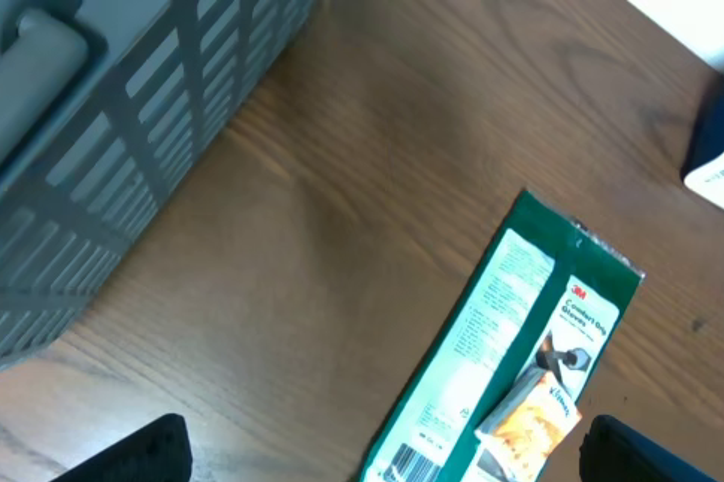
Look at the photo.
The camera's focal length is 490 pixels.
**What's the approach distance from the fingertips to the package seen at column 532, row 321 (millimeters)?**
about 273 mm

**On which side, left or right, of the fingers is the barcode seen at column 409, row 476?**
right

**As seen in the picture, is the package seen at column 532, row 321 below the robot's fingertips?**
no

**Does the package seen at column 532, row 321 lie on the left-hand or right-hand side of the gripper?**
right

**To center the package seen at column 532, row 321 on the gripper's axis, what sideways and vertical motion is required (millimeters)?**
119 mm right and 144 mm down

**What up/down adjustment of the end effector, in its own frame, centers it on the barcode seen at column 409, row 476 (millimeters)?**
224 mm down

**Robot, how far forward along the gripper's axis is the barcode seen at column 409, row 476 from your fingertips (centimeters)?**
about 18.4 cm

